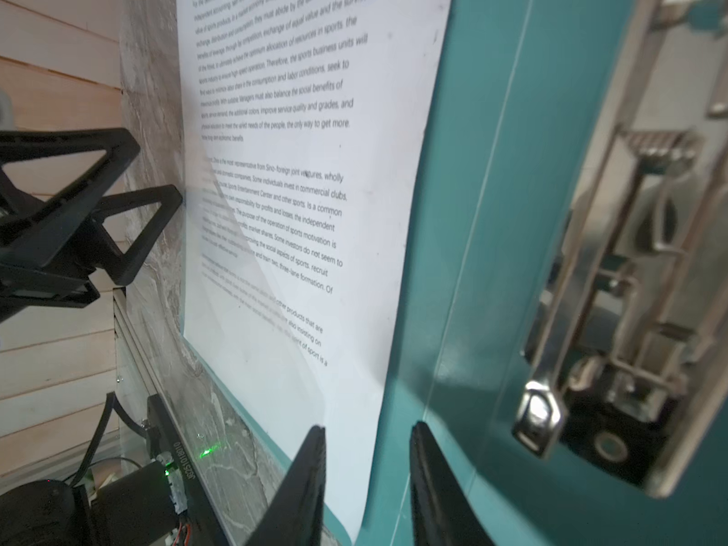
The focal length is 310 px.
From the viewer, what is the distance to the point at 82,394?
0.519 meters

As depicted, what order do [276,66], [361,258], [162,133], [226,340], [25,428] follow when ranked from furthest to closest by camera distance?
[25,428]
[162,133]
[226,340]
[276,66]
[361,258]

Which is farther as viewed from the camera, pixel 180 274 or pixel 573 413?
pixel 180 274

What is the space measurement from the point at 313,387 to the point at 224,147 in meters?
0.142

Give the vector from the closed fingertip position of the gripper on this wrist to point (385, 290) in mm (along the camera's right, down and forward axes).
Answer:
(9, -43, 18)

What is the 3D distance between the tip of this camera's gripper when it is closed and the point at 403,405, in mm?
26

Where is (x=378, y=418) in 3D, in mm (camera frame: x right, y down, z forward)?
(6, 55, 124)

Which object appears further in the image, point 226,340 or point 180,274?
point 180,274

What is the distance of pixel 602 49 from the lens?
65mm

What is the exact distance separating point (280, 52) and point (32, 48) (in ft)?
1.318

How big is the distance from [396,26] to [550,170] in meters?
0.066

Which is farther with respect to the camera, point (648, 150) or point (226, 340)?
point (226, 340)

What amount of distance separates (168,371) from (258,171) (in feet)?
0.863

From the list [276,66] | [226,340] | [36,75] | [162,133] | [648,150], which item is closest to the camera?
[648,150]

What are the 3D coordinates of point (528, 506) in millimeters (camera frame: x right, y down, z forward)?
(47, 63, 89)

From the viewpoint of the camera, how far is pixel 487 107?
3.22 inches

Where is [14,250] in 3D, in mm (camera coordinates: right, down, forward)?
(-161, -10, 139)

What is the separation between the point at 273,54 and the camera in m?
0.142

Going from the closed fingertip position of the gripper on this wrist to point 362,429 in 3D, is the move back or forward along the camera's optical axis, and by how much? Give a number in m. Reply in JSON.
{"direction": "forward", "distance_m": 0.036}

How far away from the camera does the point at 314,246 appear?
0.451 feet

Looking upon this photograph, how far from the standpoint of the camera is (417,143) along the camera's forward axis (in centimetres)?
9.7

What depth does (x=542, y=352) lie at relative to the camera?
0.080m

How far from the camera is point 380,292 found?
115 millimetres

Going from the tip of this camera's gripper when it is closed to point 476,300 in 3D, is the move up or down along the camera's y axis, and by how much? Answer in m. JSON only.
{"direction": "up", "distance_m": 0.041}

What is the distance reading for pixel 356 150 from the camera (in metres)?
0.114

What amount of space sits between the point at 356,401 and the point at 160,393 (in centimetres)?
32.9

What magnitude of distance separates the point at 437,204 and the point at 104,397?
2.311ft
